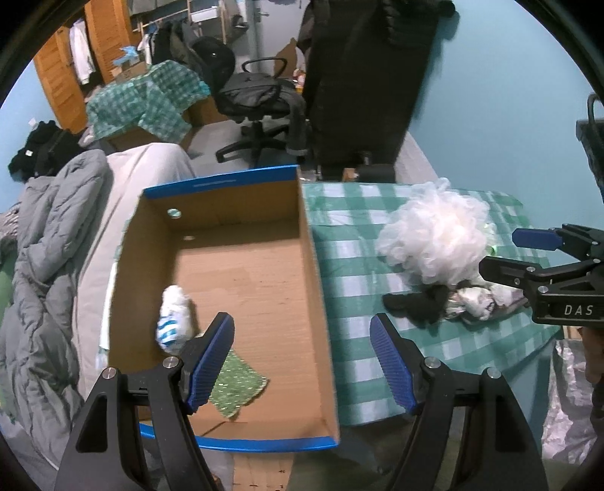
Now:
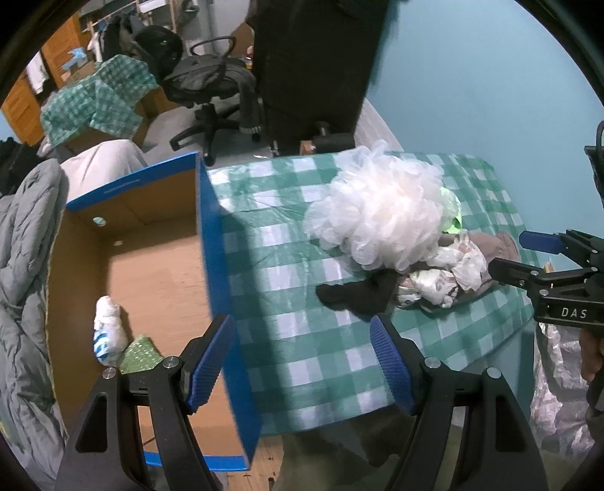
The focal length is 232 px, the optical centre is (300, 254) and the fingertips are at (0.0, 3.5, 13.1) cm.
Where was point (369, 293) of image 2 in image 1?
[427, 304]
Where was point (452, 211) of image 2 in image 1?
[491, 240]
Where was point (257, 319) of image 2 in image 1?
[332, 320]
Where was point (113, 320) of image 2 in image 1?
[183, 309]
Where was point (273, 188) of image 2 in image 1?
[346, 209]
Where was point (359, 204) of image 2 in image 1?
[429, 228]
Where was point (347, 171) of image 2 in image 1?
[417, 201]
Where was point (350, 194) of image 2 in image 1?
[424, 219]
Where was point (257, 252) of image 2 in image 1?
[332, 263]
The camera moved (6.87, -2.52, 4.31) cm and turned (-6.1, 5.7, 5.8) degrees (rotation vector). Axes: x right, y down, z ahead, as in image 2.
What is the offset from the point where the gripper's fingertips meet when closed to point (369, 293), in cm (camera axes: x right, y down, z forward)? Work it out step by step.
Match in image 1: (427, 304)
Lens distortion: too large to triangulate
Depth ≈ 24.6 cm
Right of the camera ≈ 7.6 cm
Down from the camera ≈ 4.3 cm
Offset = (right, down, depth) - fingertips = (7.6, 4.3, 24.6) - (0.0, 3.5, 13.1) = (7.6, 0.8, 11.5) cm
Is that point where the fingertips would close? no
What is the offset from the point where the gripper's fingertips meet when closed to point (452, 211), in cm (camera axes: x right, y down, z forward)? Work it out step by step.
Match in image 1: (491, 240)
Lens distortion: too large to triangulate
Depth ≈ 23.2 cm
Right of the camera ≈ 18.2 cm
Down from the camera ≈ -5.2 cm
Offset = (right, down, depth) - fingertips = (18.2, -5.2, 23.2) - (0.0, 3.5, 13.1) = (18.2, -8.7, 10.1) cm
Is that point where the fingertips would close? no
